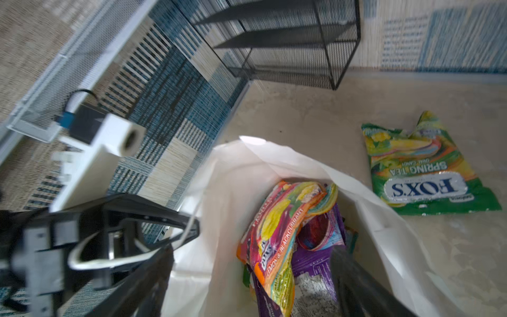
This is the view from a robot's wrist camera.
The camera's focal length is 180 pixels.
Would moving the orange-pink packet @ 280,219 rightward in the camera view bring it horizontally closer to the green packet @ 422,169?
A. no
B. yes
B
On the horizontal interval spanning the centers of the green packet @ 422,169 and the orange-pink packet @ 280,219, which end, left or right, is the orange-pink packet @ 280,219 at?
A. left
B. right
A
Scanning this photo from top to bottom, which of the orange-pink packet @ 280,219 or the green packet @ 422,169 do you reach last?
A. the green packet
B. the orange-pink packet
B
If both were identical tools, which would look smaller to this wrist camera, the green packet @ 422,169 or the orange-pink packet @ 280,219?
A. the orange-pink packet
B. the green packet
B
